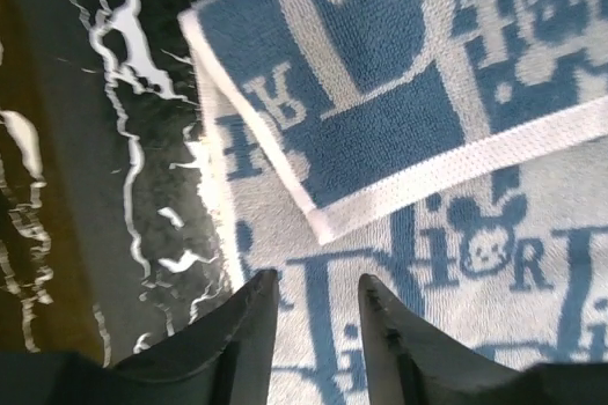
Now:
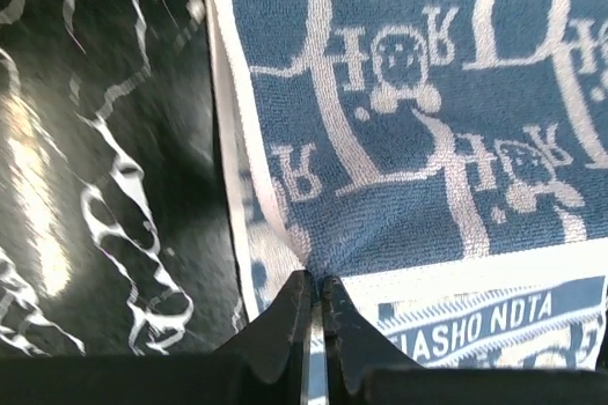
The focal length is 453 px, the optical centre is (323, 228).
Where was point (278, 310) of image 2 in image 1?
on the gripper
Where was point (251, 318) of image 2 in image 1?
on the gripper
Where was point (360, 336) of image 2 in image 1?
on the gripper
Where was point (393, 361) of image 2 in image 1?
on the gripper
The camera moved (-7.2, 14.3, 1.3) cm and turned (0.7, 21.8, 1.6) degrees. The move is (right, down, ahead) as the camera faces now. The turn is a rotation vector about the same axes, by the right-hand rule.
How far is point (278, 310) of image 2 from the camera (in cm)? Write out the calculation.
Same point in image 1: it moves with the camera, so can't triangulate
Depth ≈ 10.8 cm
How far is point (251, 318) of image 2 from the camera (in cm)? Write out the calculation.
Same point in image 1: it moves with the camera, so can't triangulate
Depth ≈ 10.0 cm
